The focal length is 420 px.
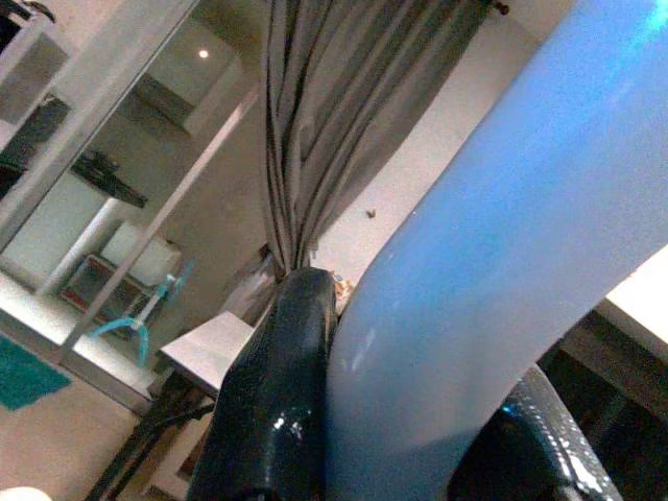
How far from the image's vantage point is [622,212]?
63 millimetres

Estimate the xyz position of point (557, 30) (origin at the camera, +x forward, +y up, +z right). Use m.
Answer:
(0.071, 0.037, 0.038)

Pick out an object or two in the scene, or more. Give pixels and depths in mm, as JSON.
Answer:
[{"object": "handle", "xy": [502, 261], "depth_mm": 63}]

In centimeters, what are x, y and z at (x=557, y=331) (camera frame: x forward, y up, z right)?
(6.5, -1.3, 3.5)

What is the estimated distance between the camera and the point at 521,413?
60mm

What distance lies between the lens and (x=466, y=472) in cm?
6.2

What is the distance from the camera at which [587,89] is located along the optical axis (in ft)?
0.202

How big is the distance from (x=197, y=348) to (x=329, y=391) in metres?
0.922

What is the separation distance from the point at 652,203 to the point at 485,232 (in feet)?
0.082

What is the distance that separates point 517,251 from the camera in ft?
0.206

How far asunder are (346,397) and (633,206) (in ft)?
0.166

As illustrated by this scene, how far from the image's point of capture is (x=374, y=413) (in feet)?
0.188

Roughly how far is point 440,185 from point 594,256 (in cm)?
2.6

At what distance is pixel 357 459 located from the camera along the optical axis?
0.059 metres

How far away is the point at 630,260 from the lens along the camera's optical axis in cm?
6.5
